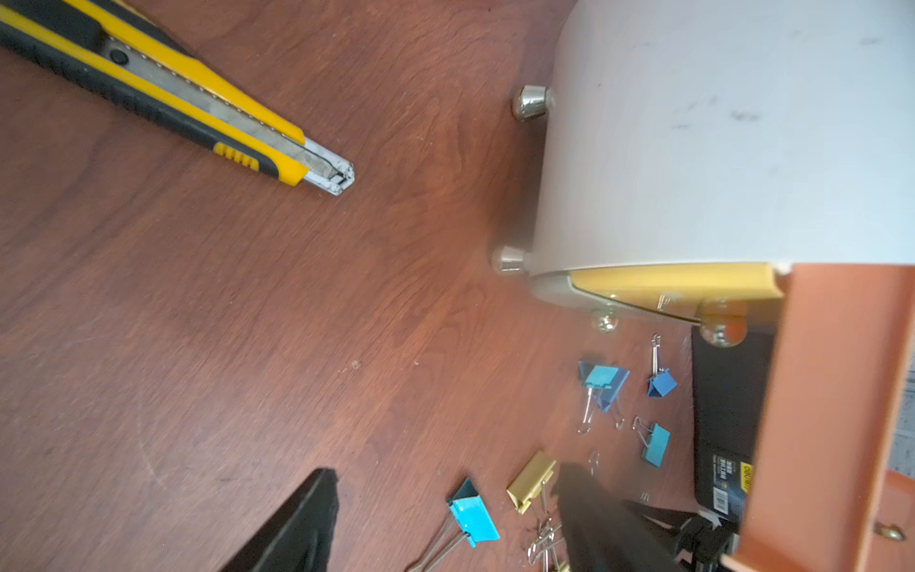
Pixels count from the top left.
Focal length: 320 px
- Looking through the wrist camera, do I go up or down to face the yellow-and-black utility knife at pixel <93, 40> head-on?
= up
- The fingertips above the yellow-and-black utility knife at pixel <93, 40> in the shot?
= no
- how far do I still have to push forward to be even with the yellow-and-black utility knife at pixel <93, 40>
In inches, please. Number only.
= 3.5
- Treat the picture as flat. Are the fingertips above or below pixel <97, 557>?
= above
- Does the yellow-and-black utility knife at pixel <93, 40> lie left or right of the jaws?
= left
